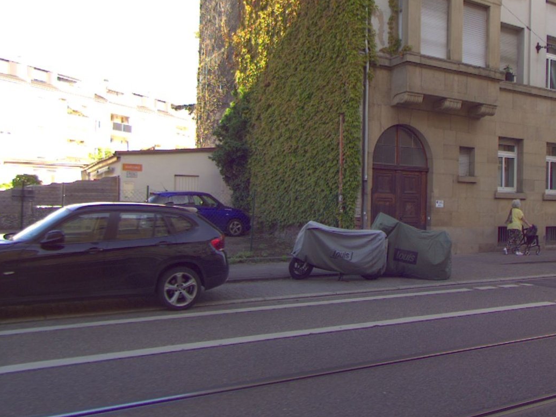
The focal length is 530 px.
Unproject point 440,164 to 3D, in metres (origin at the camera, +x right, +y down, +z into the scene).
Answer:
(4.94, -1.29, 15.60)

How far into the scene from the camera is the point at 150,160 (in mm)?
22603

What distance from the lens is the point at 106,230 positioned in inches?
310

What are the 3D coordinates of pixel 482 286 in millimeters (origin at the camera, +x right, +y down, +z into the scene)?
(3987, 1450, 9979)

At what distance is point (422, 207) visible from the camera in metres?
15.6

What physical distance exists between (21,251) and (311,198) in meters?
9.50

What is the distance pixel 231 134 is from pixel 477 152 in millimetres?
9491

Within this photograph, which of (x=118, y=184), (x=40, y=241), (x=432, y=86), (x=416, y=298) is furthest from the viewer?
(x=118, y=184)

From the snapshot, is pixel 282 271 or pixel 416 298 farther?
pixel 282 271

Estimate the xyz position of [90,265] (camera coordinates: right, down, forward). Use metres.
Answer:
(-2.61, 0.77, 7.74)

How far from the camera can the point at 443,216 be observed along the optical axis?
1568 cm

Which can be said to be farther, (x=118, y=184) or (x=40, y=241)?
(x=118, y=184)

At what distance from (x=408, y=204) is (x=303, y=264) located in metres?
5.65

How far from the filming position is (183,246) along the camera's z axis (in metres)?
8.43

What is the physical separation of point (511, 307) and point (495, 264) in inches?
222

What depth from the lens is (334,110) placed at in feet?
47.9

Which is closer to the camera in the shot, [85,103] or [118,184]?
[118,184]

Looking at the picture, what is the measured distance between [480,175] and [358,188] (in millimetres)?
4728

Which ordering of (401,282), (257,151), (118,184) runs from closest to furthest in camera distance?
(401,282) < (257,151) < (118,184)

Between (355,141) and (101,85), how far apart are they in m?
63.3

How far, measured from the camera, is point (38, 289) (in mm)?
7525

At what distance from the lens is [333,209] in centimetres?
1437

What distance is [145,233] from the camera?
31.0ft
